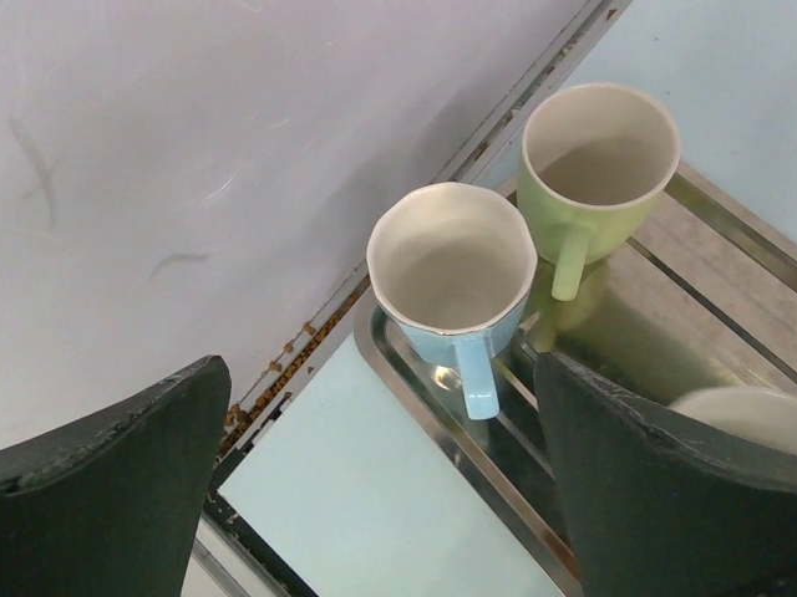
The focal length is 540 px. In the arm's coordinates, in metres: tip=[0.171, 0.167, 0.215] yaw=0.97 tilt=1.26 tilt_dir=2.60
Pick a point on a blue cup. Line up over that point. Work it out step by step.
Blue cup: pixel (451, 268)
Where the gripper would land: (438, 450)
Error right in the picture ~ 0.015 m
Error up in the picture ~ 0.114 m
Picture right, in the arm's axes = (cos(yaw), sin(yaw)) = (cos(0.97), sin(0.97)) = (0.565, 0.825)
Picture up, in the arm's axes = (-sin(yaw), cos(yaw)) = (-0.825, 0.565)
Move = error right * picture right + error up * picture up = 0.015 * (0.565, 0.825) + 0.114 * (-0.825, 0.565) = (-0.086, 0.077) m
Goal = tip + move = (0.171, 0.167) + (-0.086, 0.077) = (0.085, 0.244) m
Length of the move = sqrt((-0.086)**2 + 0.077**2) = 0.115 m
Lined up to begin with (within 0.02 m)? 0.115 >= 0.02, so no
